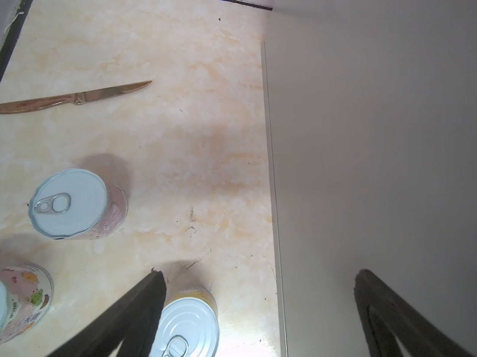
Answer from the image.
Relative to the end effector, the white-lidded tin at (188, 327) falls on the left.
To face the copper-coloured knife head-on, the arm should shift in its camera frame up.
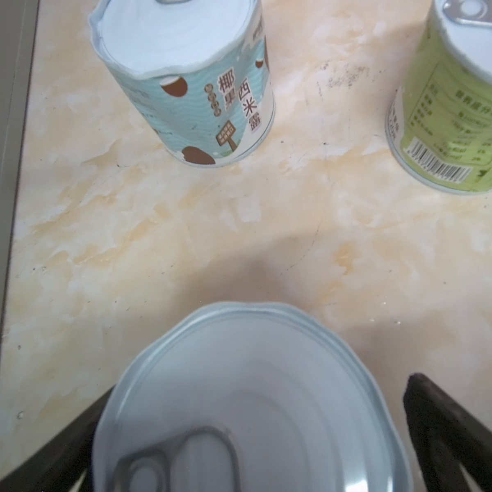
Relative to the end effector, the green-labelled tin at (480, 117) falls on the right.
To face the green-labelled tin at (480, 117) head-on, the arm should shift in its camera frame up.
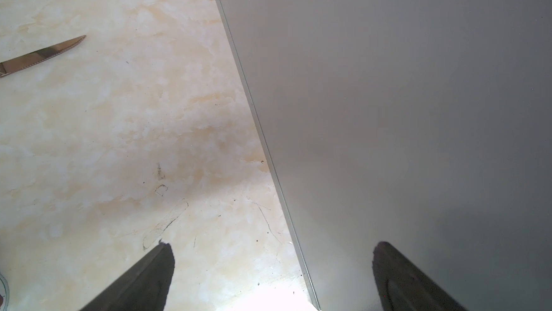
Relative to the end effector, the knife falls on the left.
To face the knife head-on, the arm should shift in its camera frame up.
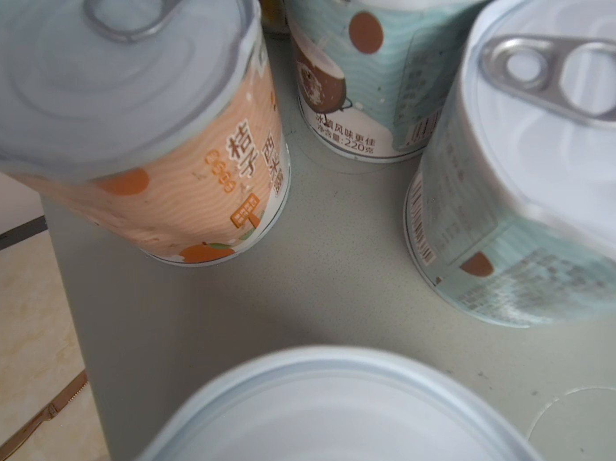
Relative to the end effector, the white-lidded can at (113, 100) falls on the left.
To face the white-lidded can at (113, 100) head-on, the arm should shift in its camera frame up.
